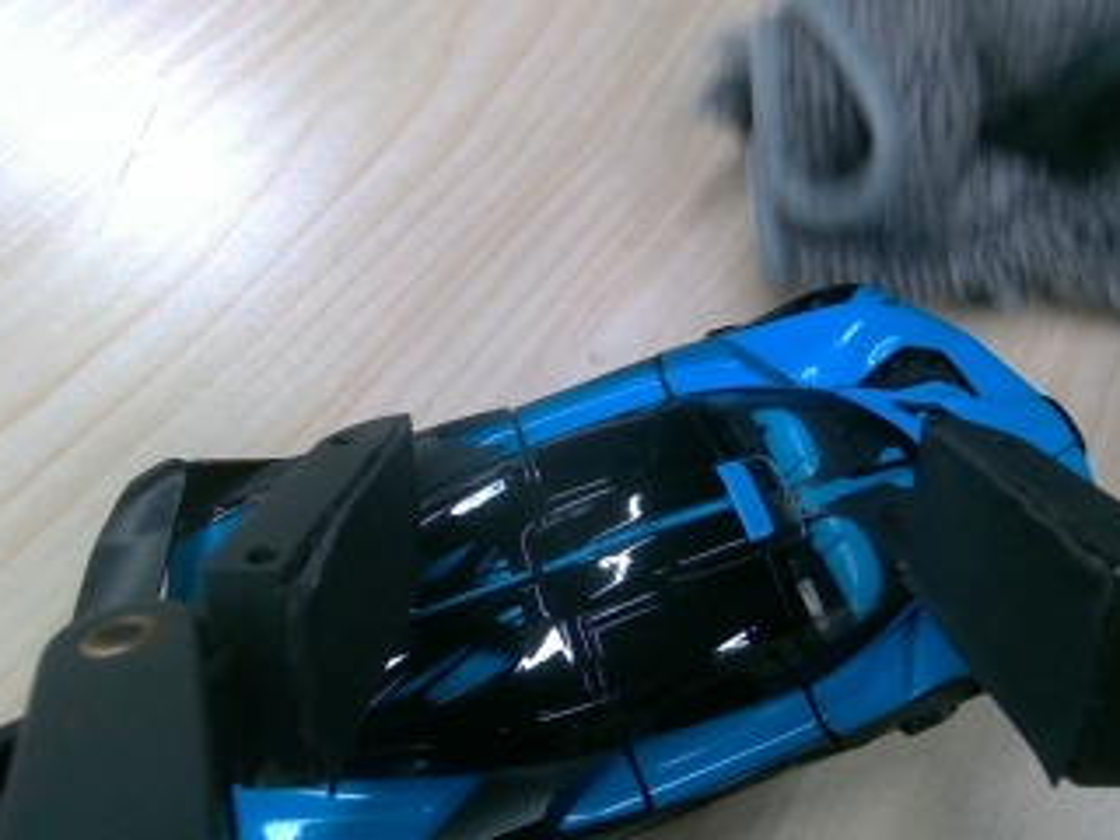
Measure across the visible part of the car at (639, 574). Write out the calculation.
Real size ≈ 5.3 cm
Edges: (575, 386), (715, 796)
Size in the image = √((715 - 575)² + (796 - 386)²) = 433 px
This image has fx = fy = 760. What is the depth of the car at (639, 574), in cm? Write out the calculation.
Depth = focal length × real size / size in the image = 760 × 5.3 / 433 = 9.3 cm
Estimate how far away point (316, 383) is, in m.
0.152
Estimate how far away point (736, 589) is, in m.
0.088
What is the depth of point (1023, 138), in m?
0.145
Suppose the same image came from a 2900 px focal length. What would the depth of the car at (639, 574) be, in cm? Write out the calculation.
Depth = focal length × real size / size in the image = 2900 × 5.3 / 433 = 35.5 cm
